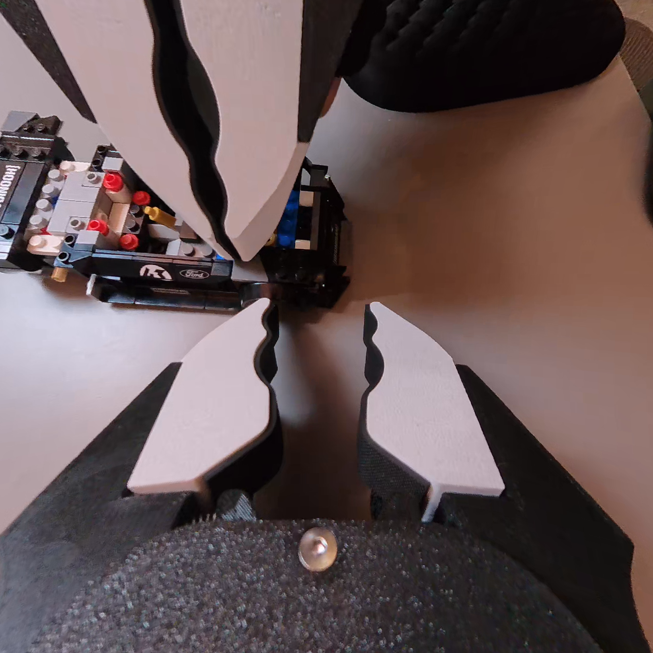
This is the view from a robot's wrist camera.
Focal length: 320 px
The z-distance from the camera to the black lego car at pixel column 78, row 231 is 13.6 centimeters.
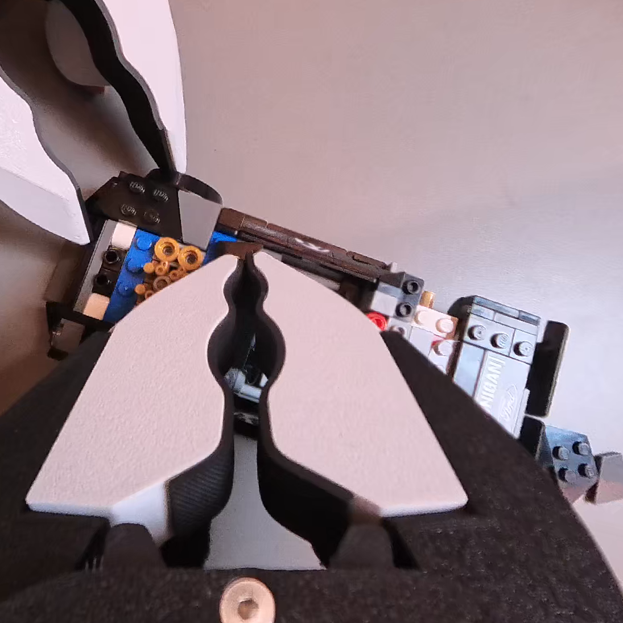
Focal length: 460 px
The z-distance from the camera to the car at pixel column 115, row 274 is 14.0 centimeters.
